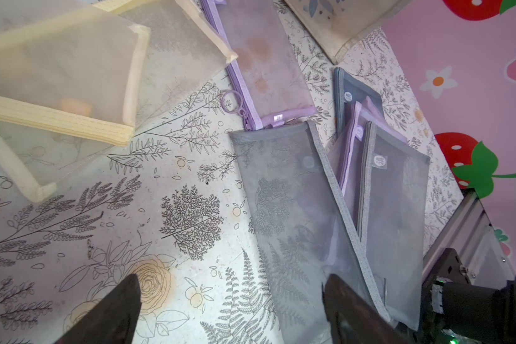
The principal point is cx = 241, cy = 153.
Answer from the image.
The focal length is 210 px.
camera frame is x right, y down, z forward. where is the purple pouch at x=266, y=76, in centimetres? (4.0, -10.5, 27.4)
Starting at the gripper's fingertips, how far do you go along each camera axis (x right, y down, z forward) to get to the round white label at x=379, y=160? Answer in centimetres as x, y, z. (22.4, -5.4, 23.1)
